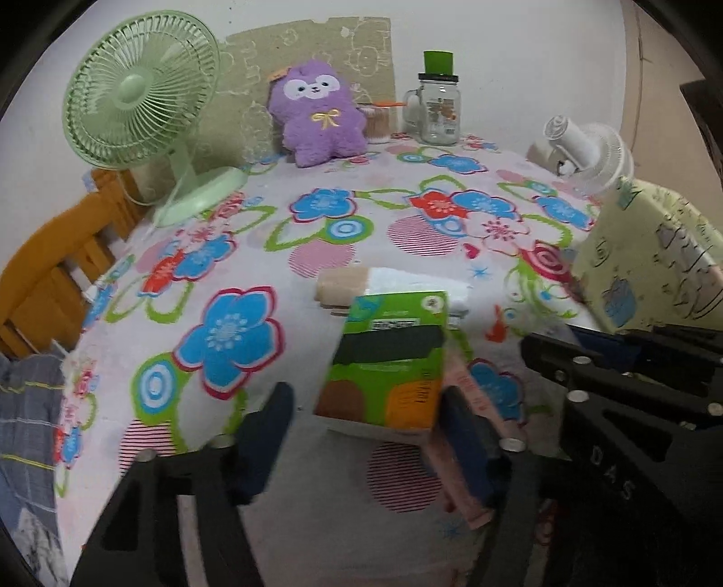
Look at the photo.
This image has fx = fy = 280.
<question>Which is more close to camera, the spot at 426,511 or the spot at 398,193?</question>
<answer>The spot at 426,511</answer>
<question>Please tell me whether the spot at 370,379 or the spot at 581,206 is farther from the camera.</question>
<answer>The spot at 581,206</answer>
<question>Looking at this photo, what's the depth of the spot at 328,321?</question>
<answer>17.4 cm</answer>
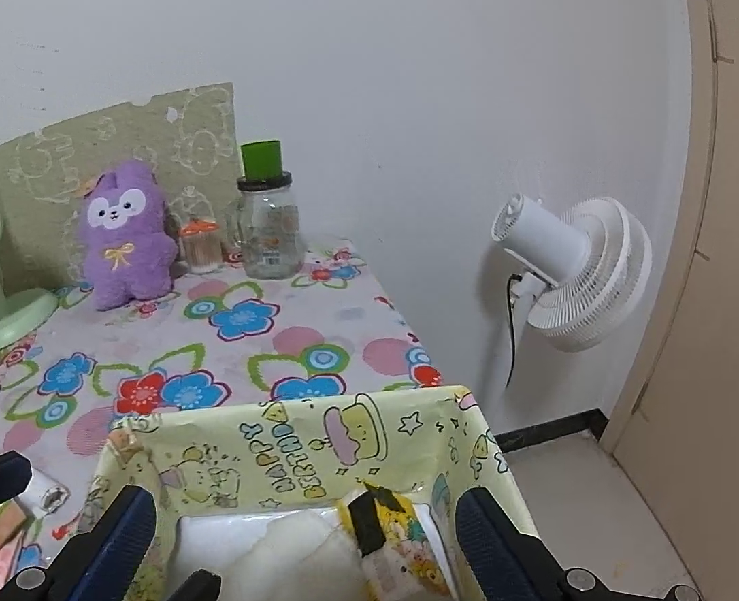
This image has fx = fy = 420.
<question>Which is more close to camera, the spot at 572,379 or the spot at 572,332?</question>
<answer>The spot at 572,332</answer>
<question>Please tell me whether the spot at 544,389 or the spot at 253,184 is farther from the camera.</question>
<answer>The spot at 544,389</answer>
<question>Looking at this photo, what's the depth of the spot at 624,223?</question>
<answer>57.8 cm</answer>
